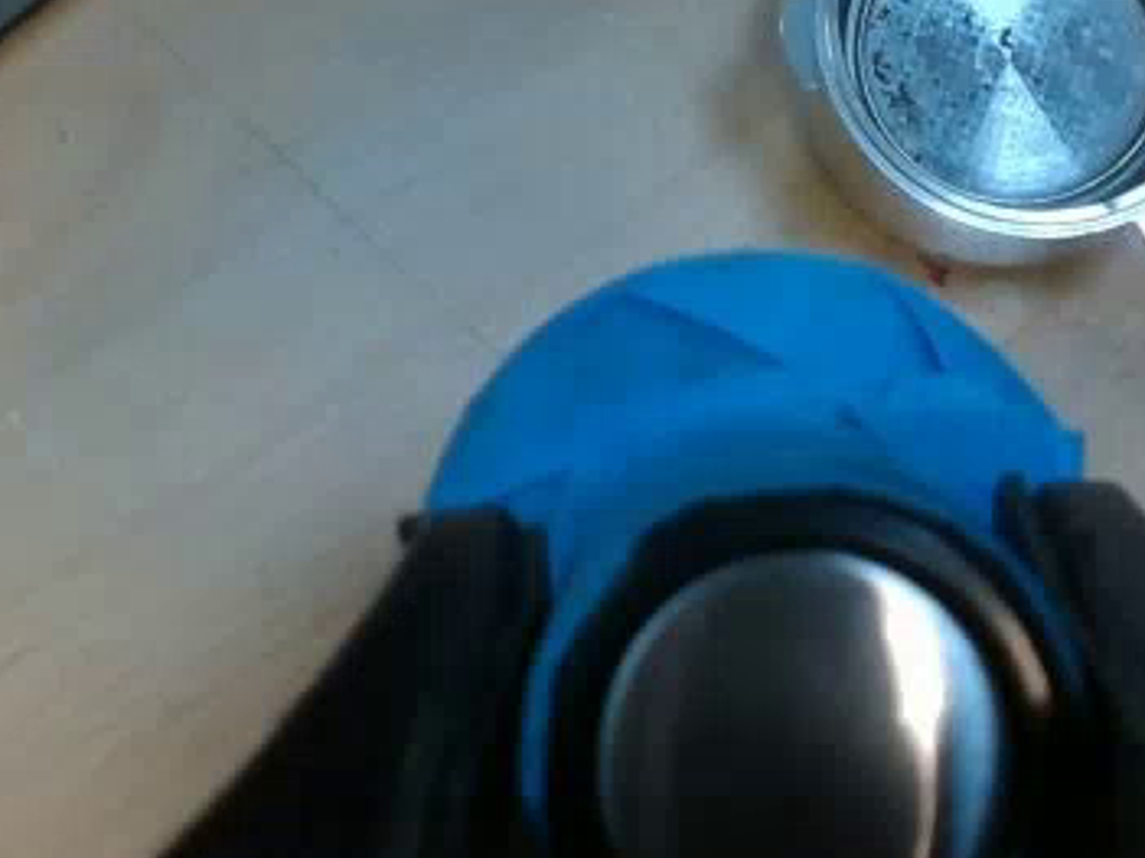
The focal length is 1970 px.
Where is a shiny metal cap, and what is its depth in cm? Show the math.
Location: (804, 755)
Endpoints: (598, 751), (1009, 751)
Size in the image = 1009 - 598 = 411 px
Actual size: about 1.8 cm
Distance from the camera = focal length * actual size / size in the image = 1970 * 1.8 / 411 = 8.6 cm
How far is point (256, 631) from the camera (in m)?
0.268
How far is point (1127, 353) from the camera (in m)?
0.293
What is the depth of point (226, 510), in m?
0.271
